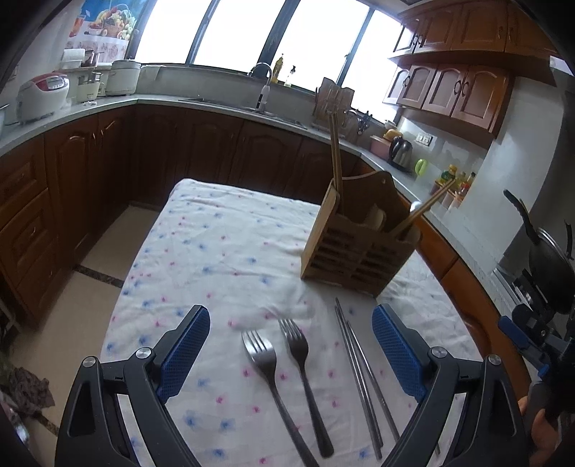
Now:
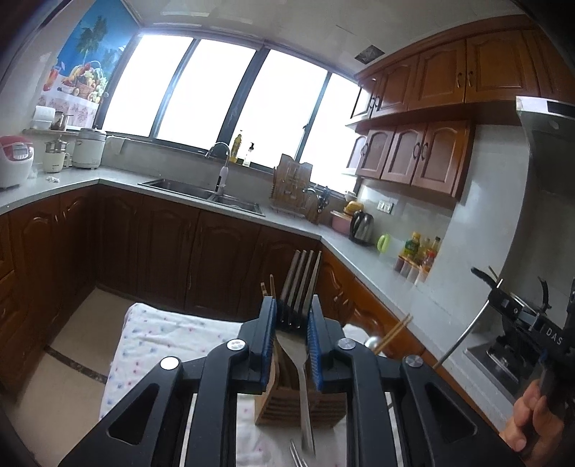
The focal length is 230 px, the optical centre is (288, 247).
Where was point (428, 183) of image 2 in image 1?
[468, 117]
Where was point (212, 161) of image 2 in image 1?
[252, 81]
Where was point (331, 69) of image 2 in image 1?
[374, 6]
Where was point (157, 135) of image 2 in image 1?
[194, 61]
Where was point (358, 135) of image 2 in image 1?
[400, 69]
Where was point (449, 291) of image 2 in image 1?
[481, 222]
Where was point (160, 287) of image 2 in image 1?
hidden
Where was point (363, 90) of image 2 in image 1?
[406, 28]
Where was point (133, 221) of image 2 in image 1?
[173, 134]
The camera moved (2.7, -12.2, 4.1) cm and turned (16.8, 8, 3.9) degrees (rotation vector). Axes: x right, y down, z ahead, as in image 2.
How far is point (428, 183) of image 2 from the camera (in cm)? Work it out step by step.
In image 1: (468, 117)
Lens distortion: too large to triangulate
Estimated depth ≈ 100.1 cm
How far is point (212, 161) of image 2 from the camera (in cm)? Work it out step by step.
In image 1: (252, 81)
Lens distortion: too large to triangulate
Estimated depth ≈ 151.1 cm
